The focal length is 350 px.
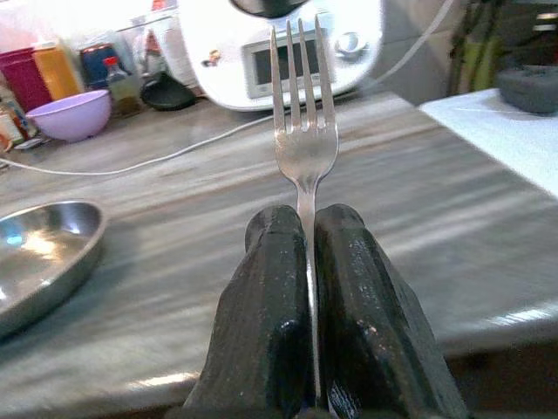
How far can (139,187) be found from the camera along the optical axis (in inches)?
15.30

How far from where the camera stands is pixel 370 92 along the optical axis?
50.7 centimetres

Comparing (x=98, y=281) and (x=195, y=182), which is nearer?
(x=98, y=281)

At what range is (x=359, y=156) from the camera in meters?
0.339

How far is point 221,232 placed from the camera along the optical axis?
0.274 meters

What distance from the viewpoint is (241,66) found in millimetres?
497

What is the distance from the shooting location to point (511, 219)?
8.58 inches

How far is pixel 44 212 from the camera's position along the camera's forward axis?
307mm

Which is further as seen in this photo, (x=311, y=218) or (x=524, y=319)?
(x=524, y=319)

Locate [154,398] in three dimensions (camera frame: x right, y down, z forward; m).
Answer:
(-0.061, 0.095, 0.172)

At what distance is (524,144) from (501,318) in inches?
8.05

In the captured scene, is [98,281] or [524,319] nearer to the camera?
[524,319]

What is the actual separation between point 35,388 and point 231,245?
0.135 meters

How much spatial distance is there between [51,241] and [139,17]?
586mm

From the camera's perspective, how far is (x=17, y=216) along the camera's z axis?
305 mm

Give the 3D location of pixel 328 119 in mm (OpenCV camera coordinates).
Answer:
(18, -30, 127)

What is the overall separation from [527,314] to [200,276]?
18.2 centimetres

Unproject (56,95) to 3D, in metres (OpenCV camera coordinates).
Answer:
(-0.442, -0.215, 0.700)

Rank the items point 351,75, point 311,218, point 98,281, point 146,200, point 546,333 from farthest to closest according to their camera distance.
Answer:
point 351,75 → point 146,200 → point 98,281 → point 546,333 → point 311,218

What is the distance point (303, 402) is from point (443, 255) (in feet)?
0.546

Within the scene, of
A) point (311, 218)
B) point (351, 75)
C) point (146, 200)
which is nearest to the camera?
point (311, 218)

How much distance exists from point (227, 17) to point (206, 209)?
342mm

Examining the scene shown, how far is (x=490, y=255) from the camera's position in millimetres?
197
